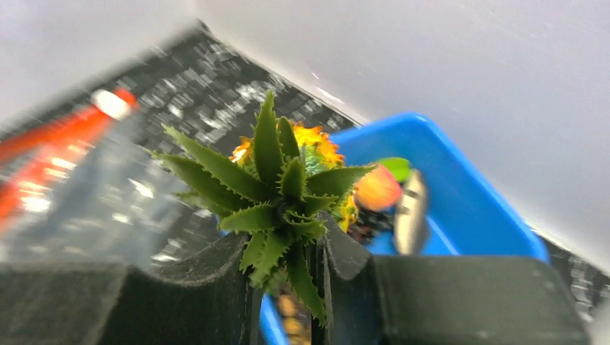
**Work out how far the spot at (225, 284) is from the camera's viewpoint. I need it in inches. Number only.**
2.8

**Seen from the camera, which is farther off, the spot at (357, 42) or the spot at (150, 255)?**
spot at (357, 42)

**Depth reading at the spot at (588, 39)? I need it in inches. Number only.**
15.9

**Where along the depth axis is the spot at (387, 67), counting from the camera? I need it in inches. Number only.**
23.2

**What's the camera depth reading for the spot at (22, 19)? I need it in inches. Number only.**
20.1

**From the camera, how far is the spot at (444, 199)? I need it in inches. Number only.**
21.3

